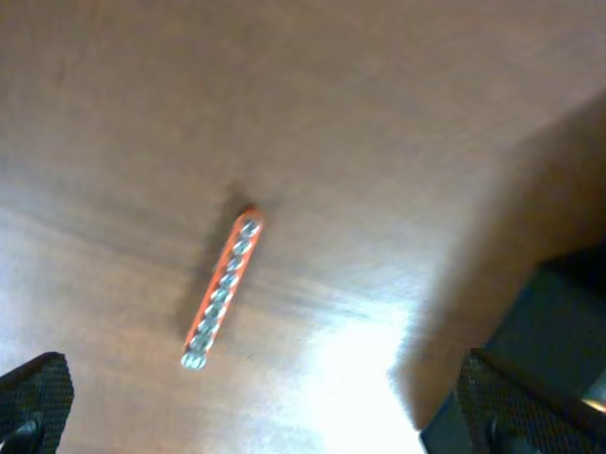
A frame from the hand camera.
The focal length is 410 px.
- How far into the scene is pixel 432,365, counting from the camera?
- Around 339 mm.
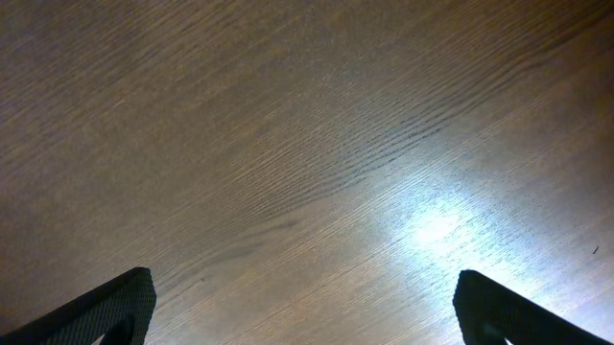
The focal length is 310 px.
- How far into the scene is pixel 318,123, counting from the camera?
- Around 271 mm.
